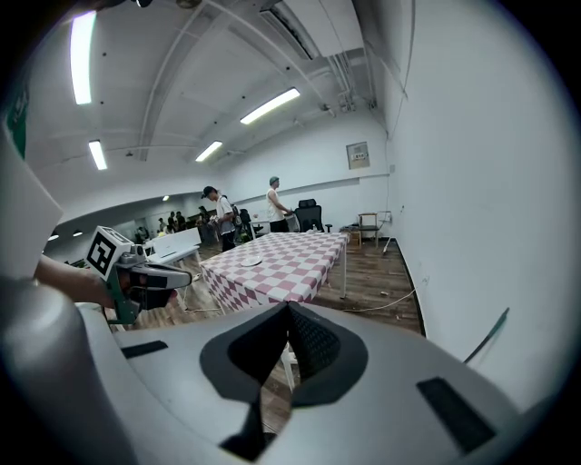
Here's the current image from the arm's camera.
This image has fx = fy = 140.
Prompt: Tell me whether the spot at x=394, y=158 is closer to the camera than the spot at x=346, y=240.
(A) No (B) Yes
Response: (A)

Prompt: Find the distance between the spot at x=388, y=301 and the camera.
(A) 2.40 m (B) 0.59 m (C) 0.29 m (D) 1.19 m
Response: (D)

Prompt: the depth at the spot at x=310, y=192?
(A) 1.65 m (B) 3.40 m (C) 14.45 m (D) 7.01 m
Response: (B)

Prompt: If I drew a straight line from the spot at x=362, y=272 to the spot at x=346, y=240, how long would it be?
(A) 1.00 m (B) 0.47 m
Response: (A)

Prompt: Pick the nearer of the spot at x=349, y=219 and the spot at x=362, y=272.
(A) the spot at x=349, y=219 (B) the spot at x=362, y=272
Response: (B)

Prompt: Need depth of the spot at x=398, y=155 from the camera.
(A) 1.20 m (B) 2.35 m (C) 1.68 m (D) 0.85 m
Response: (C)

